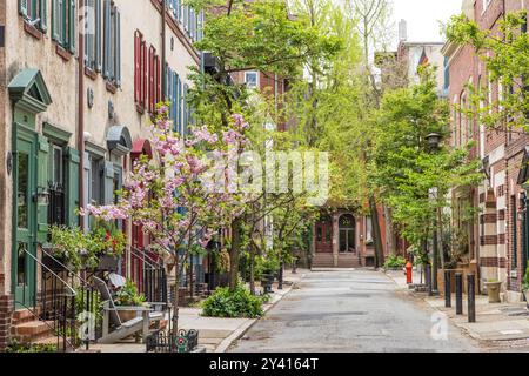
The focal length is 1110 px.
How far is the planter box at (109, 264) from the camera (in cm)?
1881.2
